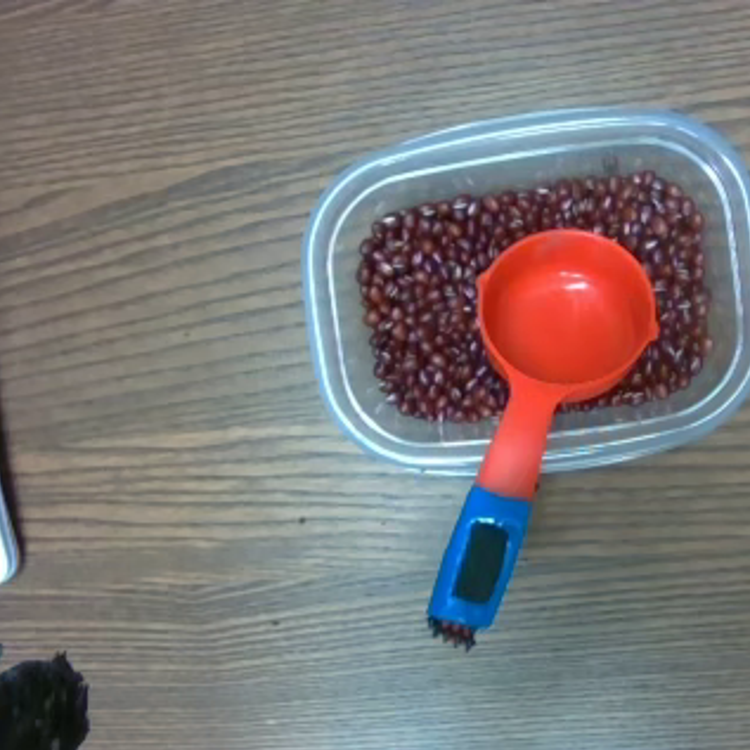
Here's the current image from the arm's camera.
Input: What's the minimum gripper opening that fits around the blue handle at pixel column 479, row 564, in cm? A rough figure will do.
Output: 2 centimetres
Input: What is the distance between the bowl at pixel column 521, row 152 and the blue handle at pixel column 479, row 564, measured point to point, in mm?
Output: 142 millimetres
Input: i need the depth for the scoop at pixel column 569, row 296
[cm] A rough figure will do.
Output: 29 centimetres
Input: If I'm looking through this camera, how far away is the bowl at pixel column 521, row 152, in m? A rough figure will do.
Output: 0.27 metres
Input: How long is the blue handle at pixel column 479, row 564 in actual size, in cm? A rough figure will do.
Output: 4 centimetres
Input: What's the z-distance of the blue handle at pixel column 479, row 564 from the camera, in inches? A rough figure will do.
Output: 10 inches
